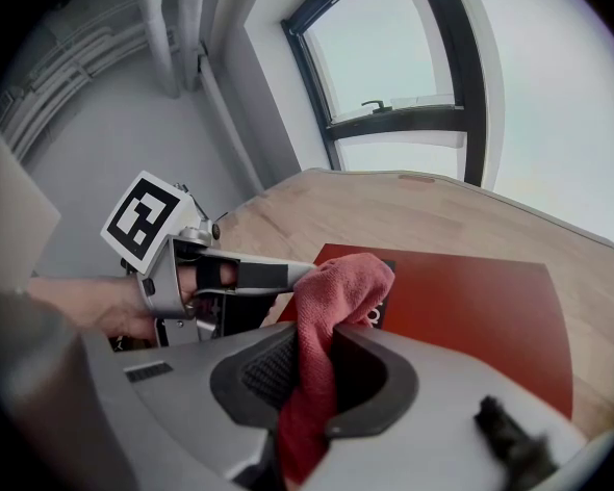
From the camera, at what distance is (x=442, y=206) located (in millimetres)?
256

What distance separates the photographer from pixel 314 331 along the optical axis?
0.086 meters

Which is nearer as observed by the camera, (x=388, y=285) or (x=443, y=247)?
(x=388, y=285)

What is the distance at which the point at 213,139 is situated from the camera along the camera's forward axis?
4.752 feet

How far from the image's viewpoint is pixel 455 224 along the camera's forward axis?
211 millimetres

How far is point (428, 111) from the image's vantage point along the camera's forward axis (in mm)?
419

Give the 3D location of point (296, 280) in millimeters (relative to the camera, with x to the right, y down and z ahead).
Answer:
(-9, 30, 132)

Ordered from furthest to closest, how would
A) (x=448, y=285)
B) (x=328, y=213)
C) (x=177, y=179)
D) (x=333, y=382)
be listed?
1. (x=177, y=179)
2. (x=328, y=213)
3. (x=448, y=285)
4. (x=333, y=382)

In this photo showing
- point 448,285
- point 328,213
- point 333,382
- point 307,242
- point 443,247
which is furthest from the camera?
point 328,213

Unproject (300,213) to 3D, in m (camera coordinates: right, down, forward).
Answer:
(-0.020, -0.092, 0.452)

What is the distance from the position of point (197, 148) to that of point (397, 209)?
206.8 centimetres

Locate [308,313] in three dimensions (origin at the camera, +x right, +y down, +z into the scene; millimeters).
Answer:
(1, 41, 91)

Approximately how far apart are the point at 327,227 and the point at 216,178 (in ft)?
6.111

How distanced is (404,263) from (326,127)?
116.7 cm

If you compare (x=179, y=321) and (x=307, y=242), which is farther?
(x=307, y=242)

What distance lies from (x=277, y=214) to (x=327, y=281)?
17.53 inches

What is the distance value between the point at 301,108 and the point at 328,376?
1.239 m

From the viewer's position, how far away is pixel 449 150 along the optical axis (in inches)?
18.59

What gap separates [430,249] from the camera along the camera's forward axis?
201 mm

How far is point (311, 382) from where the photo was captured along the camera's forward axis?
0.249ft

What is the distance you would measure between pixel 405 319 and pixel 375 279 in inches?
1.61

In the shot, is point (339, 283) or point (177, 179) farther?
point (177, 179)

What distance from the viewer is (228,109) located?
3.555 feet
